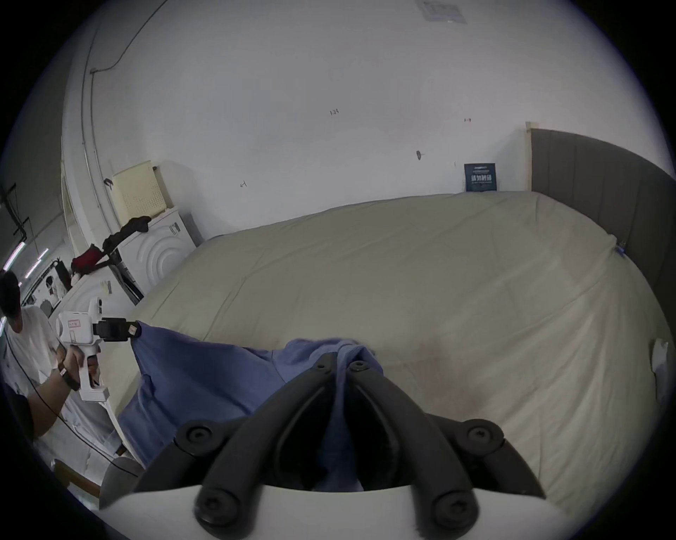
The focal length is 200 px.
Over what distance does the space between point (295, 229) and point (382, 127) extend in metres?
0.615

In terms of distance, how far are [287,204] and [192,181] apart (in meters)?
0.795

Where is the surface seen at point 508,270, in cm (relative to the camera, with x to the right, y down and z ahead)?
(33.7, 0.1, 30.3)

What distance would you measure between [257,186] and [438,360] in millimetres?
1174

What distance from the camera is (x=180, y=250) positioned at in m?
1.125

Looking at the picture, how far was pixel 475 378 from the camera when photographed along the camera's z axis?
191mm

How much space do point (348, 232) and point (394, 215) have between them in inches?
7.05

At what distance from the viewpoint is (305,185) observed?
98.0 centimetres

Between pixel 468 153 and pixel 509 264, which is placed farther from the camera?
pixel 468 153

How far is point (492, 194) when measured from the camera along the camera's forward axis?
2.066ft

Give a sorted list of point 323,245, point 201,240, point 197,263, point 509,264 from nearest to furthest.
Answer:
point 509,264, point 323,245, point 197,263, point 201,240

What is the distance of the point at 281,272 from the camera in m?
0.534

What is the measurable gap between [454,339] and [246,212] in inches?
49.68

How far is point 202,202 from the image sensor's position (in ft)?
3.841

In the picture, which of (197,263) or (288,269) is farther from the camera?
(197,263)

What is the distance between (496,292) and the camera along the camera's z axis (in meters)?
0.278

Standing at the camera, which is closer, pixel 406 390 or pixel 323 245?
pixel 406 390

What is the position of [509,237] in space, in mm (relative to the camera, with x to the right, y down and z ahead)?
(431, -82, 375)

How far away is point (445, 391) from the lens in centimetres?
19.4

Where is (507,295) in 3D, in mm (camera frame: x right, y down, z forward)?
(295, 43, 264)

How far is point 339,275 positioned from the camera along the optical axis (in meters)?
0.453

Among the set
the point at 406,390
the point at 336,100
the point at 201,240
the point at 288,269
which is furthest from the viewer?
the point at 201,240

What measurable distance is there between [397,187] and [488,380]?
2.949 ft
